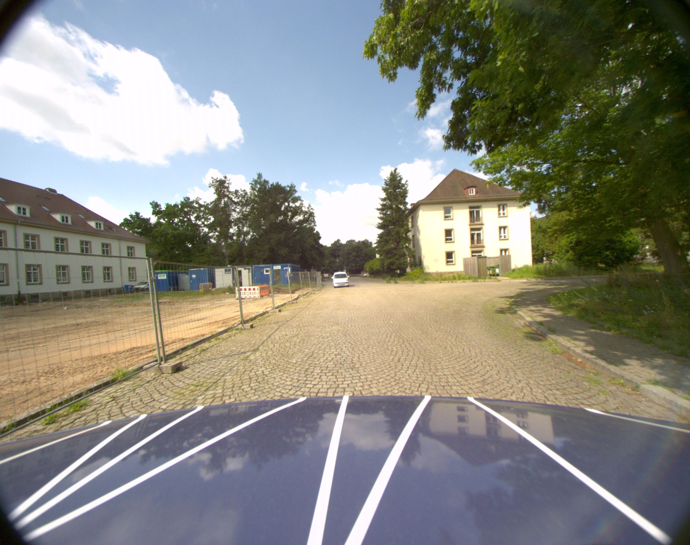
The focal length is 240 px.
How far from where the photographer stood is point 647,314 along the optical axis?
5.60m

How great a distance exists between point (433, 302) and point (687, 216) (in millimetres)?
8319

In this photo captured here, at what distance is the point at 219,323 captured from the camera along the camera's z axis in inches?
456

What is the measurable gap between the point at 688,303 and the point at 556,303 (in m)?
4.26

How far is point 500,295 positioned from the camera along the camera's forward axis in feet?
45.9

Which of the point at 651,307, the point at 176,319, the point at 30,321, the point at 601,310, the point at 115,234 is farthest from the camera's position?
the point at 115,234

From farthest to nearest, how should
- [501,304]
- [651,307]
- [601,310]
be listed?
[501,304], [601,310], [651,307]

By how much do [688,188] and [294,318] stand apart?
11542 millimetres

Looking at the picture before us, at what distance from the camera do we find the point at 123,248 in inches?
1626

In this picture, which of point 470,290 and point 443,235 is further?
point 443,235

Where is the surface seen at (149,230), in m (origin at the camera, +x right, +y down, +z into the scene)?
(-54.50, -12.28, 66.96)

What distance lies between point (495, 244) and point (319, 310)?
36341 mm

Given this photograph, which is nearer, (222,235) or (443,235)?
(443,235)

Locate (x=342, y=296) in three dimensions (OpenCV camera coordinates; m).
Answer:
(-0.30, 1.56, 18.06)

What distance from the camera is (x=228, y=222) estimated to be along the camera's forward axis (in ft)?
173

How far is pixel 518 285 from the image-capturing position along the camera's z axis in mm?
19086

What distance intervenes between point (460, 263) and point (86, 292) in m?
55.7

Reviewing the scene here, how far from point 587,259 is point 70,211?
69103 mm

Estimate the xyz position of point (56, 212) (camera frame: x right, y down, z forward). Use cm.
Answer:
(-4123, -887, 3444)

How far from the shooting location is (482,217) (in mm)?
37640

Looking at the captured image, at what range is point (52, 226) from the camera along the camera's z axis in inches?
1218

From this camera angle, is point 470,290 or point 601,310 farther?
point 470,290

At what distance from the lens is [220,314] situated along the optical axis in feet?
45.8
